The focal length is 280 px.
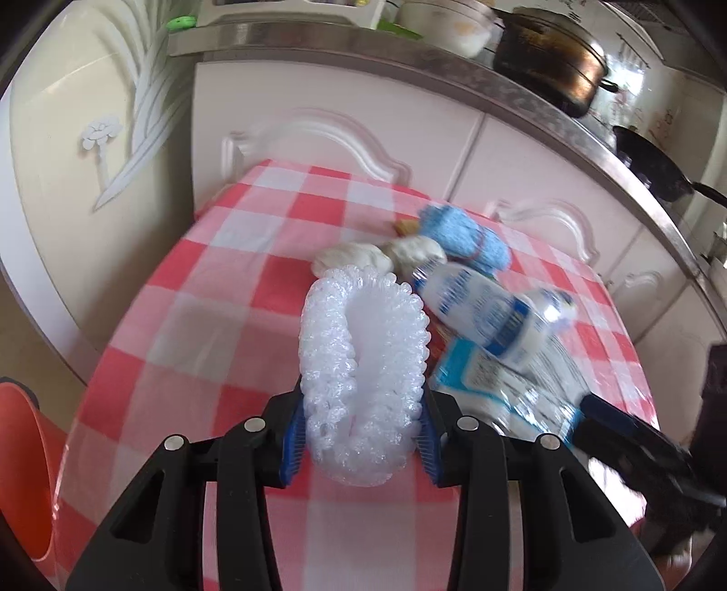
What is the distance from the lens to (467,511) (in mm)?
47

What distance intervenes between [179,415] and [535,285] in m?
0.358

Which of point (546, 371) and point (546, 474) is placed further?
point (546, 371)

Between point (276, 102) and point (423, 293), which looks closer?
point (423, 293)

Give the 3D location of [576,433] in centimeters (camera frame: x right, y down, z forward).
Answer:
(14.4, 9.0, 13.4)

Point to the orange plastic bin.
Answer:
[27, 463]

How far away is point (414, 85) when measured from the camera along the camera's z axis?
262 mm

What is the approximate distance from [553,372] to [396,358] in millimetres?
165

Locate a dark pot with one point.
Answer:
[550, 68]

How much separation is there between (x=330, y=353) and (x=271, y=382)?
0.237 feet

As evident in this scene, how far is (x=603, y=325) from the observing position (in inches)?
11.23

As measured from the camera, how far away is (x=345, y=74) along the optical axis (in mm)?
257

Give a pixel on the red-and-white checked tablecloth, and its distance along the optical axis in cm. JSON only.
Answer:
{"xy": [218, 345], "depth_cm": 15.3}

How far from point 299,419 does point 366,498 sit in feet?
0.247

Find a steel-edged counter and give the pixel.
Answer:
(363, 41)

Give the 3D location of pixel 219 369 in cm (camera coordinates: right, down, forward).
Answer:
(-8.5, 4.0, 14.4)

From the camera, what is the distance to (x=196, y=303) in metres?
0.167

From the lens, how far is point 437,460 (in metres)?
0.067

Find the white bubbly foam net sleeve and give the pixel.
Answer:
(363, 363)

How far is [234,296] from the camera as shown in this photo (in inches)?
7.10

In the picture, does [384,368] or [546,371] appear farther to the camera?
[546,371]

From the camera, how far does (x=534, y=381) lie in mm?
168
